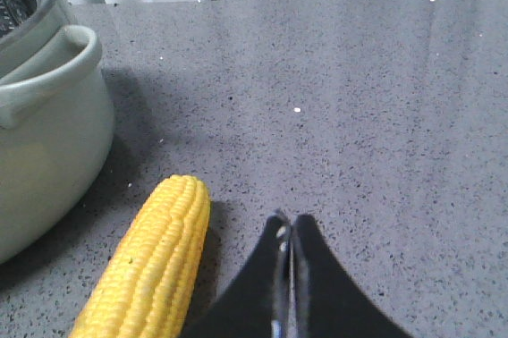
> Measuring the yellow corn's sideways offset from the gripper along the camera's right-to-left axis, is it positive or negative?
positive
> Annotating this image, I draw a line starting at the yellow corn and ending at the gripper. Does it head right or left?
right
